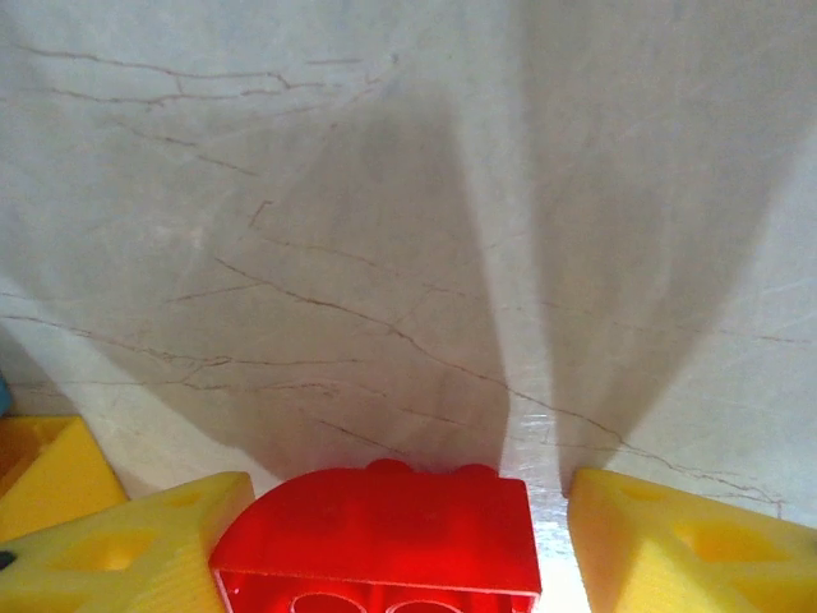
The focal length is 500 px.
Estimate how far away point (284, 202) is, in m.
0.066
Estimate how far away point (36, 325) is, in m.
0.081
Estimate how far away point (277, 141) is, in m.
0.062
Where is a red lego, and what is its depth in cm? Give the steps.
Pixel: (384, 537)
Opposite edges: (222, 536), (532, 536)
Apparent span = 532 - 222 = 310 px
Real span: about 4.5 cm
Depth = focal length * real span / apparent span = 500 * 4.5 / 310 = 7.3 cm
